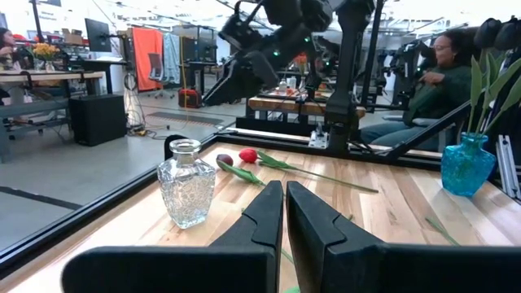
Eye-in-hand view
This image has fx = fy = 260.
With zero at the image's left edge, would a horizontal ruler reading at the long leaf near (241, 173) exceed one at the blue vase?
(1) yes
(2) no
2
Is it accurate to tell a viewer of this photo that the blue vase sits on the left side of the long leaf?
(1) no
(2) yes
1
